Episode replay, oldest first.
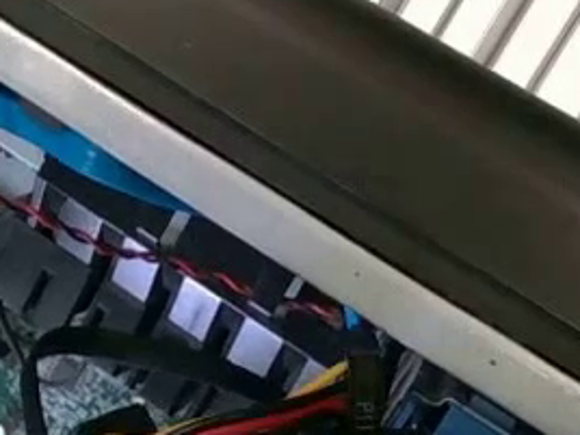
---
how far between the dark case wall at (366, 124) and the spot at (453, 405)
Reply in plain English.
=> About 2.4 in apart.
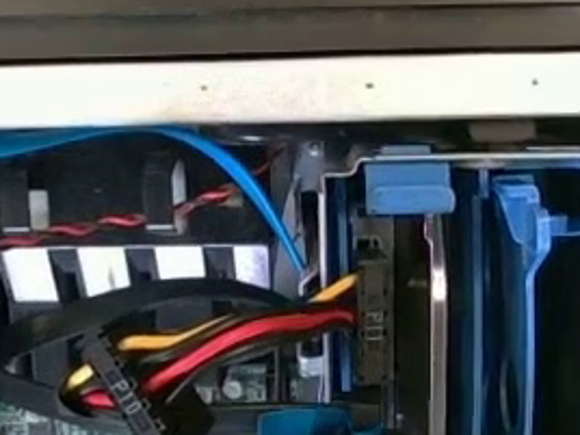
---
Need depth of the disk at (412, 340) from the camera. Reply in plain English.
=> Close to 6.8 in.
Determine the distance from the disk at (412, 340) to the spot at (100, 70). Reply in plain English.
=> Somewhere around 3.2 in.
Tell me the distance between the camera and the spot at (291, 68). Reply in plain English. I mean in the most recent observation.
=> Somewhere near 5.7 in.
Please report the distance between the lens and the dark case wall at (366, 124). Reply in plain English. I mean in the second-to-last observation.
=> Approximately 5.9 in.
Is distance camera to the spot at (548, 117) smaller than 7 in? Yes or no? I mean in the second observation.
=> yes
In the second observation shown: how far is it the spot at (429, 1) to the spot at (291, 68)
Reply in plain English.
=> I'd say 1.0 in.
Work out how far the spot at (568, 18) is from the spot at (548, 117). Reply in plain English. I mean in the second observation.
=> Estimated: 0.7 in.
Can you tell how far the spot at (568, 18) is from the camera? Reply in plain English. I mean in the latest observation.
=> Roughly 5.6 in.
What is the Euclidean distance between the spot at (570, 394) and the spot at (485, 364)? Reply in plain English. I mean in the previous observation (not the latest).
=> I get 0.6 in.
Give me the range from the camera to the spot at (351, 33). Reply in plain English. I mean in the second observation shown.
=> It's about 5.7 in away.
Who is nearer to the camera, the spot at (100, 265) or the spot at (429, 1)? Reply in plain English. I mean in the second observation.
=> Closer: the spot at (429, 1)
